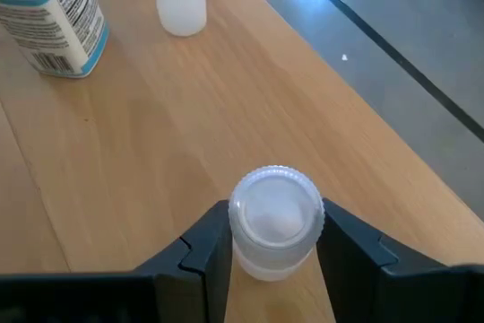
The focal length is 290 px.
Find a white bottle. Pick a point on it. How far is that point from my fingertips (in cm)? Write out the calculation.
Where the fingertips would meet: pixel (274, 211), depth ≈ 10.9 cm
White bottle: pixel (182, 13), depth ≈ 19.3 cm
Forward = object depth - fingertip depth = 19.3 - 10.9 = 8.4 cm
Right of the fingertips ≈ -5.4 cm
Down from the fingertips ≈ -11.8 cm
Total distance = sqrt(forward^2 + right^2 + down^2) = sqrt(8.4^2 + (-5.4)^2 + (-11.8)^2) = 15.5 cm
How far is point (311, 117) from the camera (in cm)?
18.6
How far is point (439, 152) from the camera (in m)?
1.369
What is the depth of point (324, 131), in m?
0.182
